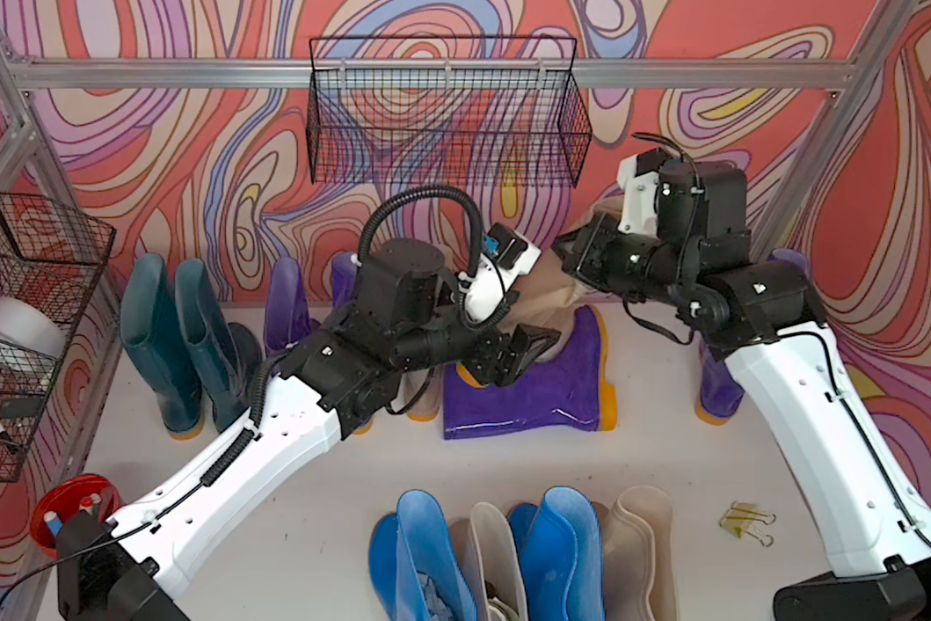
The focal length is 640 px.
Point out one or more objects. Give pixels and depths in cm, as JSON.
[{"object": "teal rain boot yellow sole", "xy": [157, 348], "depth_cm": 83.4}, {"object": "grey tape roll in basket", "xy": [7, 328], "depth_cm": 74.5}, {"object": "yellow paper clips", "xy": [733, 522], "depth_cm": 93.5}, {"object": "red round object", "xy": [64, 499], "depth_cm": 82.3}]
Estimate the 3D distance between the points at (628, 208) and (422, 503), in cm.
36.7
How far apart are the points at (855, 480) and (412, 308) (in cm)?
34.6
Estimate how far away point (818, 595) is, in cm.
46.8
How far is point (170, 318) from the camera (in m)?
0.85
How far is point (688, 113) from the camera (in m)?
0.99
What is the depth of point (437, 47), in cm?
91.6
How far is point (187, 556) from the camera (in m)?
0.45
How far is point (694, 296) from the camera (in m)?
0.51
